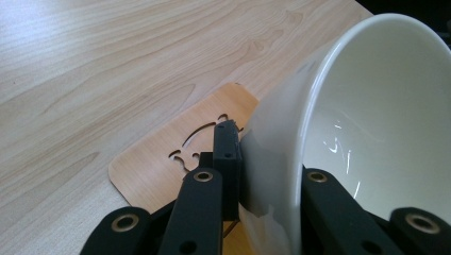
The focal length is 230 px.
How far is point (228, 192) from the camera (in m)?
0.084
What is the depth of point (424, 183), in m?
0.158
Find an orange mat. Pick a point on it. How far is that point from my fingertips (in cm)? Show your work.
Where the fingertips would meet: pixel (245, 142), depth ≈ 11.4 cm
Orange mat: pixel (160, 170), depth ≈ 16.1 cm
Ahead = object depth − fingertip depth = 16.1 − 11.4 = 4.7 cm
Right of the fingertips ≈ -5.5 cm
Down from the fingertips ≈ 2.2 cm
Total distance = √(ahead² + right² + down²) = √(4.7² + (-5.5)² + 2.2²) = 7.6 cm
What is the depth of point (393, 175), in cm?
16.8
